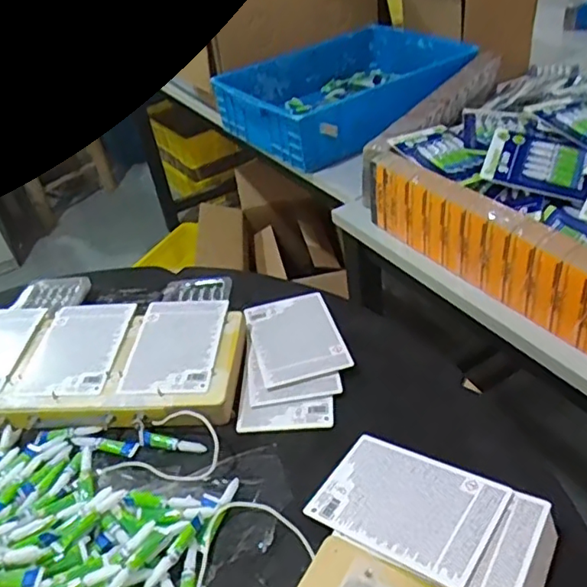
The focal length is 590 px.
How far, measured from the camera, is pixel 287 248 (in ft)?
6.110

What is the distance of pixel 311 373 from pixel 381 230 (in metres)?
0.343

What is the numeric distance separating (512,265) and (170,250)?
1.688m

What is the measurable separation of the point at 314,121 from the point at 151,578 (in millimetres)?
865

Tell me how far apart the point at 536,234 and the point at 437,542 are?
15.16 inches

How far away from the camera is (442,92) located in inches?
44.72

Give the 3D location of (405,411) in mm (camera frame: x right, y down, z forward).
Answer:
(131, 138, 685)

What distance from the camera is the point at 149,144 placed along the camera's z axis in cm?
231.6

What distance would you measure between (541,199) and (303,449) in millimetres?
503

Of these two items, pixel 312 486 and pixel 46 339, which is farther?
pixel 46 339

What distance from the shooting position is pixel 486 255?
31.08 inches

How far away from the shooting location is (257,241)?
5.919ft

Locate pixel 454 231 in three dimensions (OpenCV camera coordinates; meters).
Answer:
(0.226, -0.087, 0.823)

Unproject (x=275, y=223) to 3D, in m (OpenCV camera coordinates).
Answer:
(-0.056, -0.220, 1.844)

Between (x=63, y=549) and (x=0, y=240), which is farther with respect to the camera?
(x=0, y=240)

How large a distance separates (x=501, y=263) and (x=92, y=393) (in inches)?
21.45

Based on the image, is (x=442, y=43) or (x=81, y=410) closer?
(x=81, y=410)

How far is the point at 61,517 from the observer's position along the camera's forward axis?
0.599 metres

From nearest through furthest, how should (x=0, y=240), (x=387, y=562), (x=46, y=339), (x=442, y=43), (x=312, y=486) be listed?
(x=387, y=562)
(x=312, y=486)
(x=46, y=339)
(x=442, y=43)
(x=0, y=240)

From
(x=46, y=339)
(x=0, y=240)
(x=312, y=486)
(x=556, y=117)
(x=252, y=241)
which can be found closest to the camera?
(x=312, y=486)

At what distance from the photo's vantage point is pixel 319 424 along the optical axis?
68.6 centimetres

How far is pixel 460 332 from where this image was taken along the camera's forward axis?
1348 millimetres

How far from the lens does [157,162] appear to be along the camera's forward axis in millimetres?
2395
